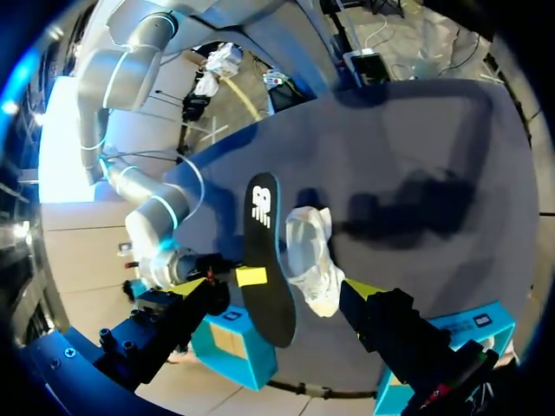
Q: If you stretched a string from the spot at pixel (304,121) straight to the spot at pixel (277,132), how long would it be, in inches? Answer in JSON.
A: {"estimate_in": 3.7}
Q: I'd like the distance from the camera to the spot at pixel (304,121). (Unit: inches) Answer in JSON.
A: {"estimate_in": 18.7}
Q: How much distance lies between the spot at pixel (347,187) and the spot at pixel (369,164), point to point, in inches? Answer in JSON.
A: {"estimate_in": 3.2}
